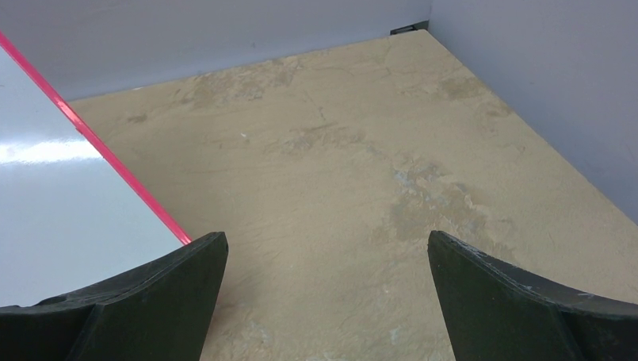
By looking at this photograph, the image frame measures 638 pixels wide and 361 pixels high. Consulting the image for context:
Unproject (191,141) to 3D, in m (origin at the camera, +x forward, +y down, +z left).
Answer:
(0.370, -0.041, 0.136)

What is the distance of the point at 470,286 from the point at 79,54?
0.516m

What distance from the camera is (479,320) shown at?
9.5 centimetres

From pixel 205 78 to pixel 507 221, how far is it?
386 mm

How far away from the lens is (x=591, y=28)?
0.923ft

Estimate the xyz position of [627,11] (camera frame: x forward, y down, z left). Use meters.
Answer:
(0.252, -0.129, -0.235)

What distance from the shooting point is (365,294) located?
245 mm

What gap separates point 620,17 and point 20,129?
0.434m

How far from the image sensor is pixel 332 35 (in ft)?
1.662

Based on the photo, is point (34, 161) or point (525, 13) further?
point (525, 13)

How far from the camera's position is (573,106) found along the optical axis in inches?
12.40

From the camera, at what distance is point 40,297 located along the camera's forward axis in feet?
0.692

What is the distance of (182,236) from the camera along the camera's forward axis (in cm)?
22.0

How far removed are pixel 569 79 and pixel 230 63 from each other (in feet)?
1.346

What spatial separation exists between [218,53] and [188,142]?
0.577 ft

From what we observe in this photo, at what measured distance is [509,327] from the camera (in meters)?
0.078

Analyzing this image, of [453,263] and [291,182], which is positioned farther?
[291,182]

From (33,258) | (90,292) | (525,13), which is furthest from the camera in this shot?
(525,13)

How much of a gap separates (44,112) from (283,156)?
186 mm

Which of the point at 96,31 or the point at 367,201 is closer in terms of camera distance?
the point at 367,201

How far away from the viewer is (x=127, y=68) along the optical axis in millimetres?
463

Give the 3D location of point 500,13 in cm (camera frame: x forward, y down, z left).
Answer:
(38.0, -18.8, -20.5)

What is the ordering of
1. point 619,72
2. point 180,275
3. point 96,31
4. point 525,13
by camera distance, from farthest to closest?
point 96,31 → point 525,13 → point 619,72 → point 180,275
